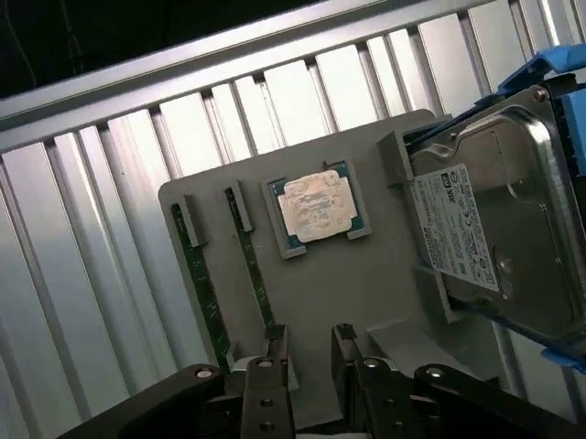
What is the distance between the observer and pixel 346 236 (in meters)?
0.257

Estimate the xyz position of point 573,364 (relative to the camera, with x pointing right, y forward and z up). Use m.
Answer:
(0.106, 0.134, -0.053)

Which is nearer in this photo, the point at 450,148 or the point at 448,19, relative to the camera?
the point at 450,148

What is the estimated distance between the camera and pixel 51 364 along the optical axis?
0.261 m

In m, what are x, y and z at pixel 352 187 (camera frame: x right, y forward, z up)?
(0.041, 0.246, 0.025)

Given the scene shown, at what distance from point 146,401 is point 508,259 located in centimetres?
14.3

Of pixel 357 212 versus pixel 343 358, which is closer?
pixel 343 358

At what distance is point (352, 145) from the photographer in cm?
25.8

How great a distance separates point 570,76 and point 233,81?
207mm

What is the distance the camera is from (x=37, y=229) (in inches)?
10.21

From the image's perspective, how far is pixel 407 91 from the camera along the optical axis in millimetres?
265

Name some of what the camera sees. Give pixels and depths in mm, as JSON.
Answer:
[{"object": "hard drive", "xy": [495, 229], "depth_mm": 153}, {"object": "grey holder tray", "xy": [366, 292], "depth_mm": 259}, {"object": "square silver processor chip", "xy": [319, 206], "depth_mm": 243}]

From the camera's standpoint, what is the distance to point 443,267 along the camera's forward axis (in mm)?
218

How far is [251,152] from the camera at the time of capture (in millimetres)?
263

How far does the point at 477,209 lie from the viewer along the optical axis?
0.534 ft

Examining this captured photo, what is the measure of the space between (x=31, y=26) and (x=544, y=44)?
1.317m

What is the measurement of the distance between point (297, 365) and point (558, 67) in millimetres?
225

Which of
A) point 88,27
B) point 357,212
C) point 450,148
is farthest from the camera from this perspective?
point 88,27
